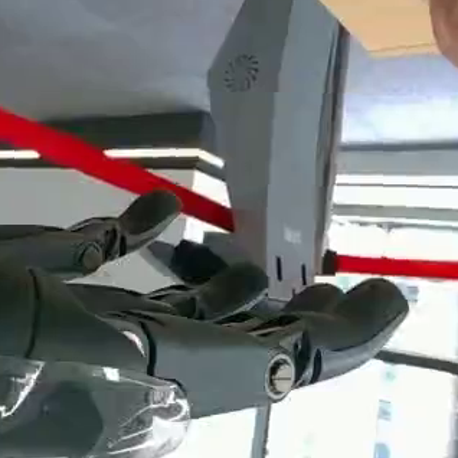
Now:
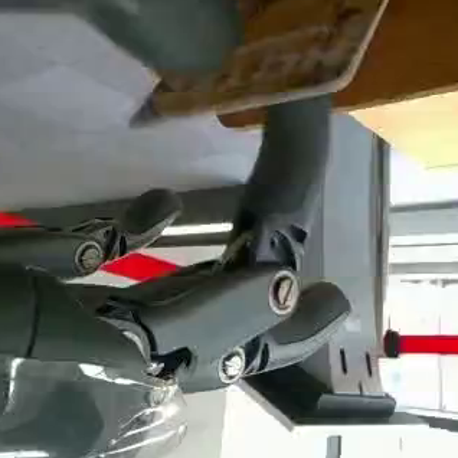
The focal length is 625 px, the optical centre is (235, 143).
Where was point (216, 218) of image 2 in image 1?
[177, 141]
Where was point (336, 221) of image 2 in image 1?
[285, 135]
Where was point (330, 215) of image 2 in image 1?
[280, 127]
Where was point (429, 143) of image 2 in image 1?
[375, 16]
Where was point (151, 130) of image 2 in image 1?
[111, 46]
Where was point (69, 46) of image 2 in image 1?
out of view
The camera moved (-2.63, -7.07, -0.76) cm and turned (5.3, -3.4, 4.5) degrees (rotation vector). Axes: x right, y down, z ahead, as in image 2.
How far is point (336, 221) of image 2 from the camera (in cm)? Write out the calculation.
Match in image 1: (285, 135)
Lens distortion: small
With the camera's turn undone = (285, 135) rotated by (-5.3, 3.4, -4.5) degrees = (324, 188)
Disparity in y = 188 - 221 = -33 px
Pixels from centre = 188 - 143 = 45 px
Depth = (focal length * move down - pixels from centre * move ahead) / disparity = (625 * (-7.07) - 45 * (-0.76)) / (-33) = (-4418.75 - (-34.2)) / (-33) = -4384.55 / (-33) = 132.9 cm
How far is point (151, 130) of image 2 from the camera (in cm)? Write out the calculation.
Match in image 1: (111, 46)
Lens distortion: small
With the camera's turn undone = (111, 46) rotated by (-5.3, 3.4, -4.5) degrees = (145, 114)
Disparity in y = 114 - 130 = -16 px
Pixels from centre = 114 - 143 = -29 px
Depth = (focal length * move down - pixels from centre * move ahead) / disparity = (625 * (-7.07) - (-29) * (-0.76)) / (-16) = (-4418.75 - 22.04) / (-16) = -4440.79 / (-16) = 277.5 cm
